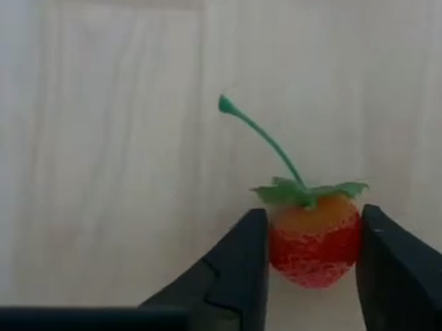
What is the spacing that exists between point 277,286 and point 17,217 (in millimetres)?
65

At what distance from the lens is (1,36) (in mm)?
104

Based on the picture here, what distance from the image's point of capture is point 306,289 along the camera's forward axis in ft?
0.332

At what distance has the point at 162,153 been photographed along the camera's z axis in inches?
4.07

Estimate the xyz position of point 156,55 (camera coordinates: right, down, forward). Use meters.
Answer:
(-0.016, -0.028, 0.105)

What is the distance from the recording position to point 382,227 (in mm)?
85

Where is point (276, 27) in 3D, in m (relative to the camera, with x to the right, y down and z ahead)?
(0.015, -0.036, 0.106)

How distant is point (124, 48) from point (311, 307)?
8.0cm

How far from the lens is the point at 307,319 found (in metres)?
0.101

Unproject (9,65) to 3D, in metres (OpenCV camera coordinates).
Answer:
(-0.051, -0.025, 0.104)

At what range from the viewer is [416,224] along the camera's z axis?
0.103 m

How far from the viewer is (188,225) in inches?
4.04

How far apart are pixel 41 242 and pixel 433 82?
109 millimetres

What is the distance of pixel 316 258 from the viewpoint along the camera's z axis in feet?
0.293

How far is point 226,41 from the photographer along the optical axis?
0.345 feet

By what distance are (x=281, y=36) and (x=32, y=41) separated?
0.204 ft
